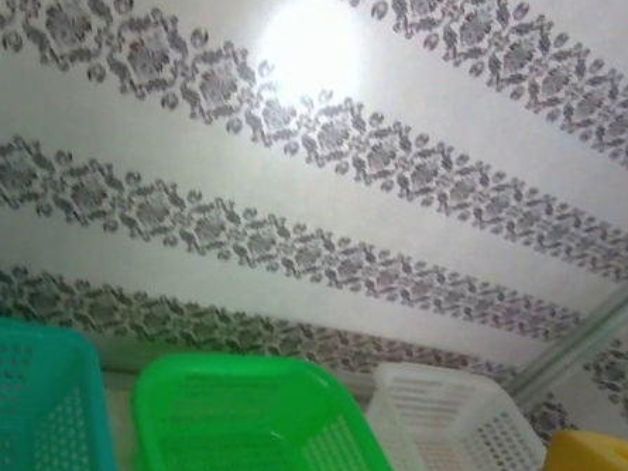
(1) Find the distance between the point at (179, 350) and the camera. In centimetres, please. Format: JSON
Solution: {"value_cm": 63.4}
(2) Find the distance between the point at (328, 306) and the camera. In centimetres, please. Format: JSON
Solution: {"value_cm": 67.0}
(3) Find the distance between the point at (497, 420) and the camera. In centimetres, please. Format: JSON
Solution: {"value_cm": 80.5}
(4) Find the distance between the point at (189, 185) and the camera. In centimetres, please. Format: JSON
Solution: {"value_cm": 49.4}
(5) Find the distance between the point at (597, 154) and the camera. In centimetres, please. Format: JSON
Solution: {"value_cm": 64.0}
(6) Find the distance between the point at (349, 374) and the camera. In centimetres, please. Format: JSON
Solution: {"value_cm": 78.4}
